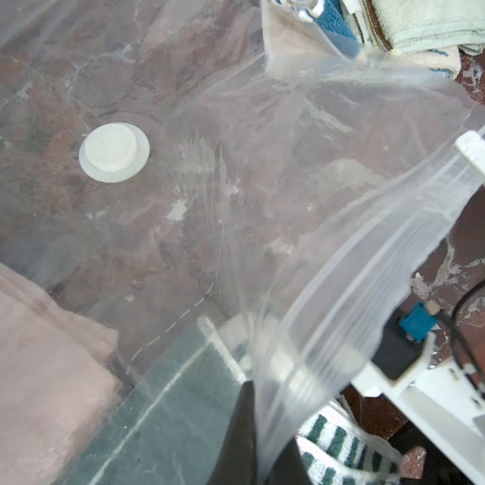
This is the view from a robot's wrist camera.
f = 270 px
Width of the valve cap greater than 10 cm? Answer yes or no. No.
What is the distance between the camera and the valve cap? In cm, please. 23.6 cm.
